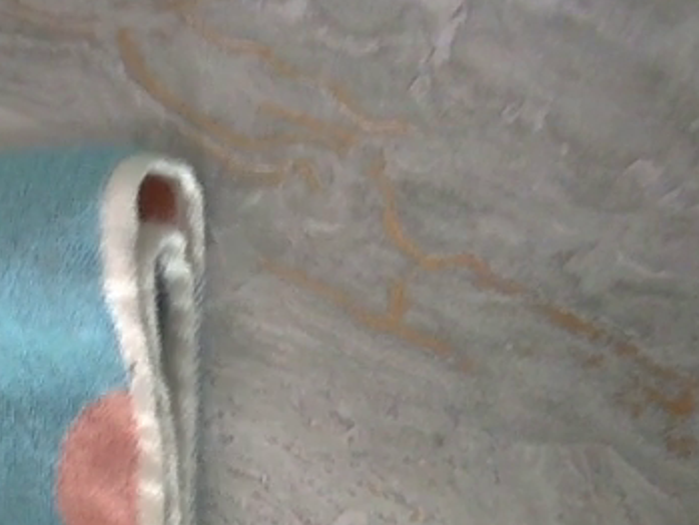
Need depth of the surface at (419, 341) from the camera.
15.1 centimeters

i need the depth for the surface at (615, 359)
14.1 centimeters

Would you say the surface at (687, 275) lies more than 6 centimeters from where the camera is?
Yep

